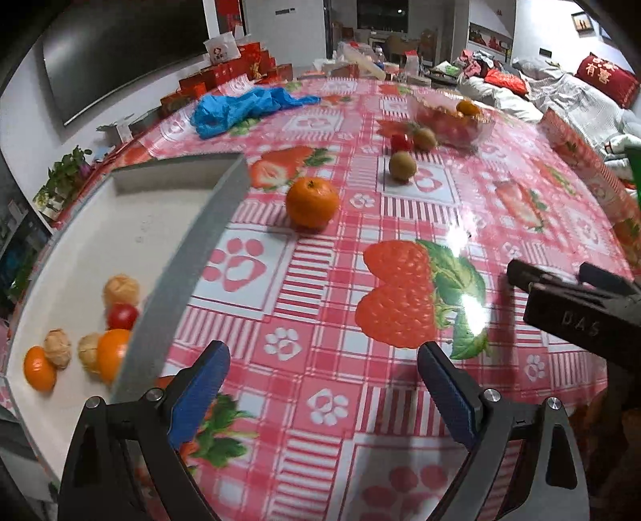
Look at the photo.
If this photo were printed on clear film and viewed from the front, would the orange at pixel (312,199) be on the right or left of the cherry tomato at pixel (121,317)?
right

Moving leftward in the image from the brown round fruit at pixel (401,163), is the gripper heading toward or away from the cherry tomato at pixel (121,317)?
toward

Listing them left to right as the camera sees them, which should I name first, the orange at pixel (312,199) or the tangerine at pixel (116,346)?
the tangerine

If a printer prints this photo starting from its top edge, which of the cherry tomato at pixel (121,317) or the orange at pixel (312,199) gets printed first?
the orange

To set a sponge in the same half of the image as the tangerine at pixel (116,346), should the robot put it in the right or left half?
left

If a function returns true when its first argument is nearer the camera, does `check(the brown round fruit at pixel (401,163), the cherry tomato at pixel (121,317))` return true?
no

